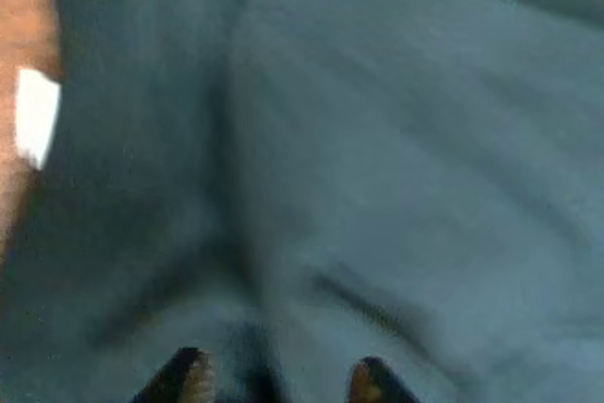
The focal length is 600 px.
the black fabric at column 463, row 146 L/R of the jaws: Right.
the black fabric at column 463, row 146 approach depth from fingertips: 0.107 metres.
